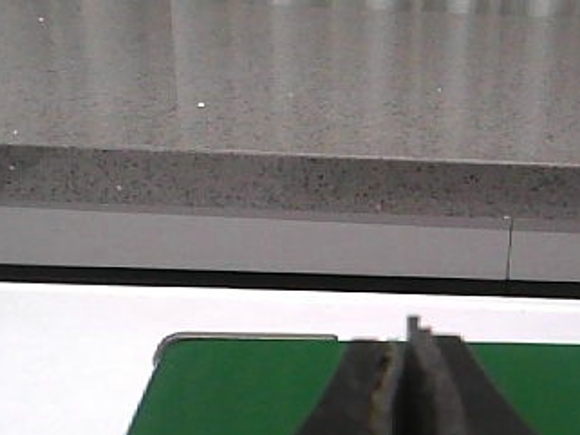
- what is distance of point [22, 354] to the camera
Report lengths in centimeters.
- Approximately 53 centimeters.
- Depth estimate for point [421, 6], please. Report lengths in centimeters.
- Approximately 108 centimeters.
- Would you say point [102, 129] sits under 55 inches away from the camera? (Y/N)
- Y.
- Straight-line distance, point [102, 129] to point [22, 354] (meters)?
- Approximately 0.16 meters.
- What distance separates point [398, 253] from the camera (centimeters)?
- Approximately 59 centimeters.
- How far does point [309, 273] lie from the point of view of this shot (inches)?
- Approximately 24 inches.
